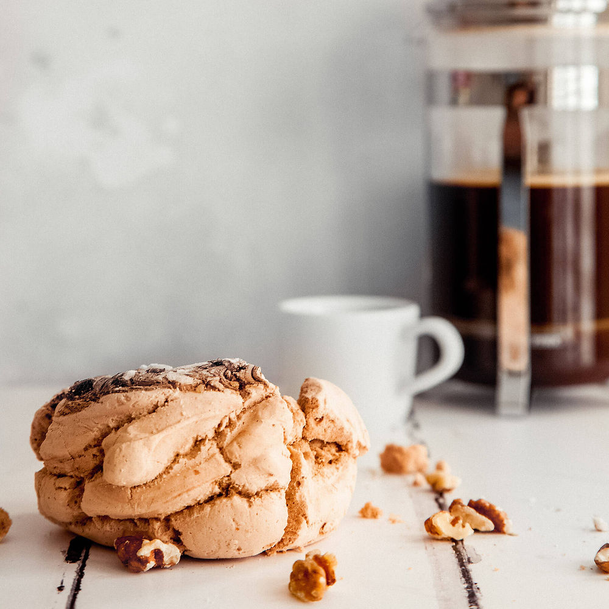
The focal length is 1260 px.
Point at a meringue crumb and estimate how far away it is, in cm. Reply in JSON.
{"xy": [404, 459], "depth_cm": 53.0}
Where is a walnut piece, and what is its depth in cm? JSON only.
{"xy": [145, 553], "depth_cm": 41.9}
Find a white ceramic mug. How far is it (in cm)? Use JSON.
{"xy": [365, 352], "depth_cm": 58.8}
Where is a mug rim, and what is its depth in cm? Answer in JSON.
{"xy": [346, 305], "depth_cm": 63.4}
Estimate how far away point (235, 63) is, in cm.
68.1
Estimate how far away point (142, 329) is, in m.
0.699
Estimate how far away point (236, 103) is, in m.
0.686
